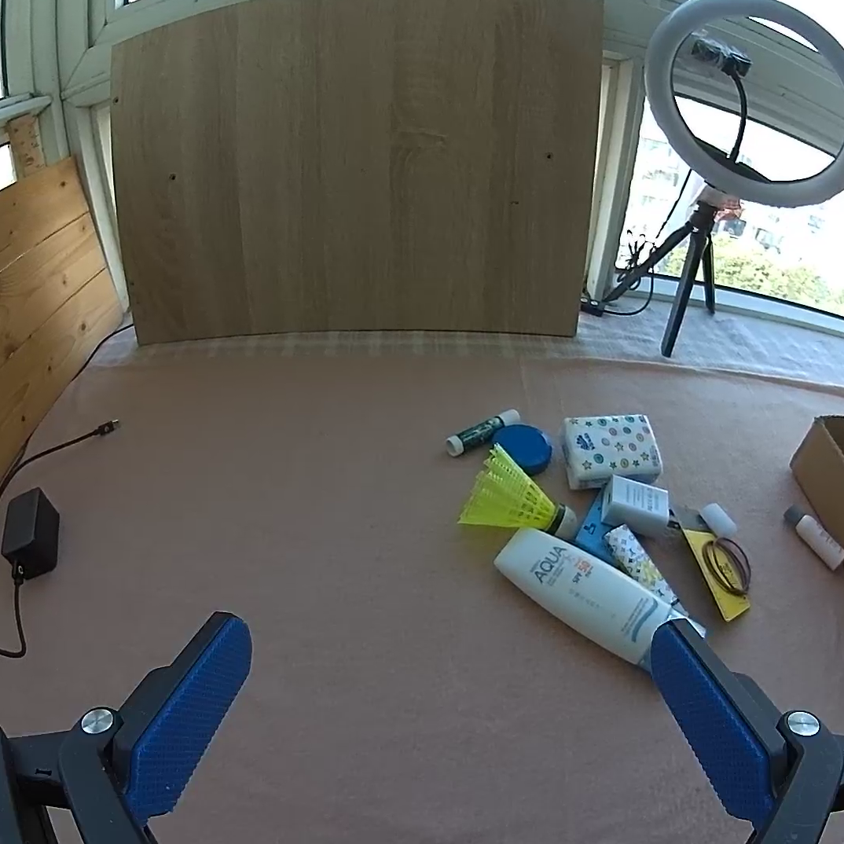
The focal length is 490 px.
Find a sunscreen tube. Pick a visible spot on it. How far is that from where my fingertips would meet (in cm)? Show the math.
Where the fingertips would meet: at (451, 601), depth ~ 13.1 cm
Sunscreen tube: at (569, 582), depth ~ 28.9 cm
Forward = object depth - fingertip depth = 28.9 - 13.1 = 15.8 cm
Right of the fingertips ~ 7.2 cm
Down from the fingertips ~ 3.2 cm
Straight-line distance = sqrt(forward**2 + right**2 + down**2) = sqrt(15.8**2 + 7.2**2 + 3.2**2) = 17.7 cm
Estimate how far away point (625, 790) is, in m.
0.220
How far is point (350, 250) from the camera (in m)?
0.471
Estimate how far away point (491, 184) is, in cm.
43.3
